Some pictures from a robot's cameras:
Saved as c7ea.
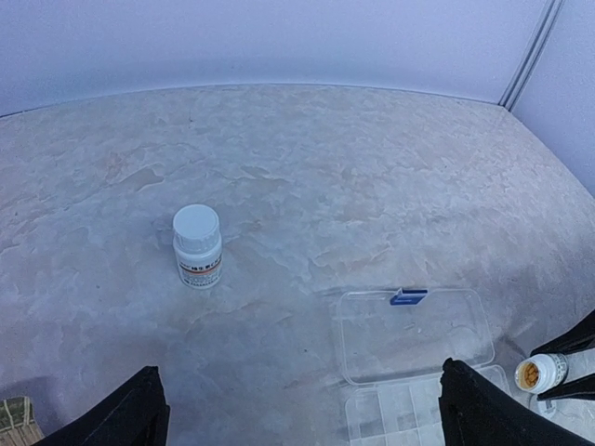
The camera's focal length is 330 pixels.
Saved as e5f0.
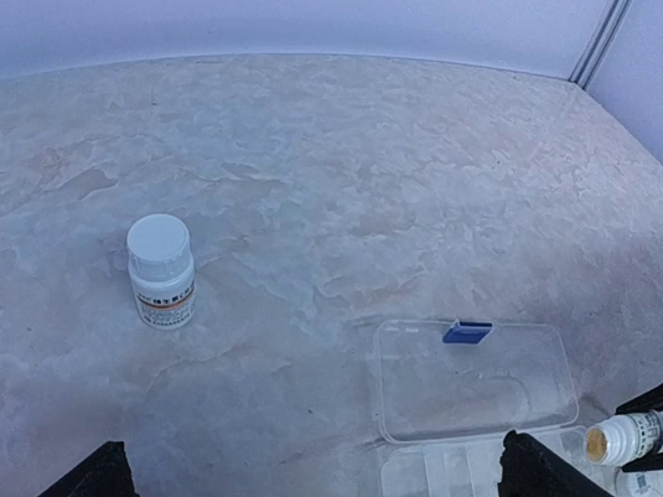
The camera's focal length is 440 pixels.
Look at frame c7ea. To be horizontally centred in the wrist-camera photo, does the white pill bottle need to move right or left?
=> Right.
